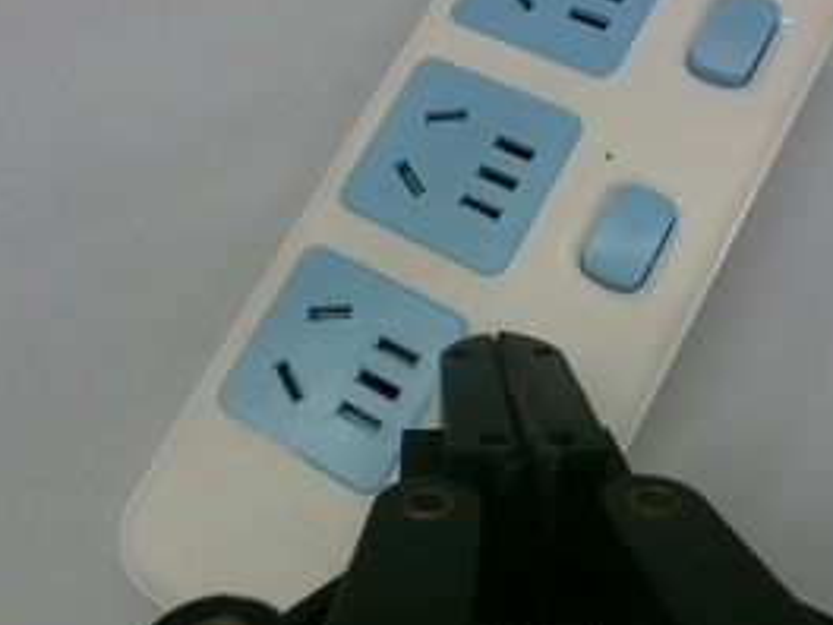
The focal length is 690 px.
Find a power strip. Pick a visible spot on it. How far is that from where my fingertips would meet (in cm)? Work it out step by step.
Where the fingertips would meet: at (500, 390), depth ≈ 11.4 cm
Power strip: at (528, 209), depth ≈ 11.9 cm
Ahead = object depth − fingertip depth = 11.9 − 11.4 = 0.5 cm
Right of the fingertips ≈ 0.5 cm
Down from the fingertips ≈ -3.1 cm
Straight-line distance = √(ahead² + right² + down²) = √(0.5² + 0.5² + (-3.1)²) = 3.2 cm
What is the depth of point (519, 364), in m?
0.09
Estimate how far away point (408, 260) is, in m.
0.12
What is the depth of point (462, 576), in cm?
6.0
